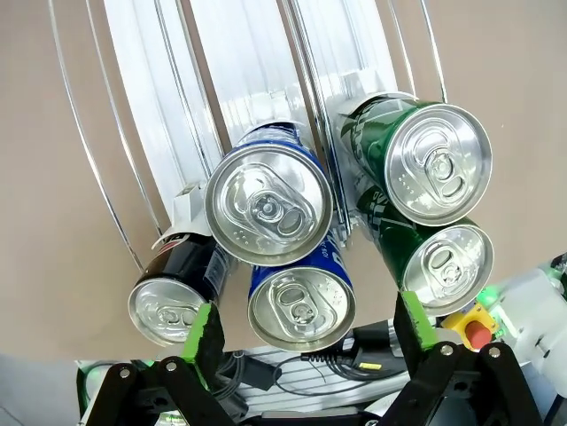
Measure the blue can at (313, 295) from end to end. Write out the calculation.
Real size ≈ 5.2 cm
Edge pixels: (251, 324), (349, 280)
Apparent size = √((349 − 251)² + (324 − 280)²) = 107 px
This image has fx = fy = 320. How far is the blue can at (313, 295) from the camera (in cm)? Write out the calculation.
Depth = focal length × real size ÷ apparent size = 320 × 5.2 ÷ 107 = 15.6 cm
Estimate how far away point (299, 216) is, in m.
0.131
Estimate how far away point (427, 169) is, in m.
0.122
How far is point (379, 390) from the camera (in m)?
0.592
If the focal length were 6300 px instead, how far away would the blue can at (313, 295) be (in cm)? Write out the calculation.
Depth = focal length × real size ÷ apparent size = 6300 × 5.2 ÷ 107 = 306.2 cm
